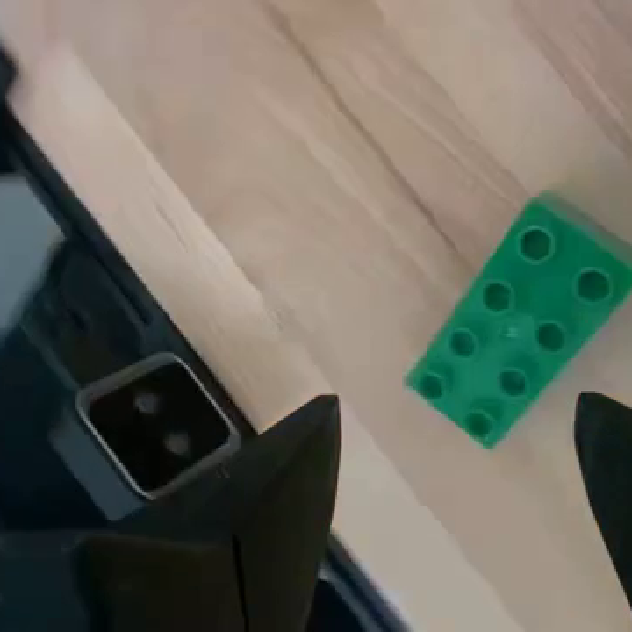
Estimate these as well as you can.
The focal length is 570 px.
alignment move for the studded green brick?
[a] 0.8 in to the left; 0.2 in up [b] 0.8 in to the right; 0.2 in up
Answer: b
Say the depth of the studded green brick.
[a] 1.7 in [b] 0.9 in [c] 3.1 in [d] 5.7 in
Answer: d
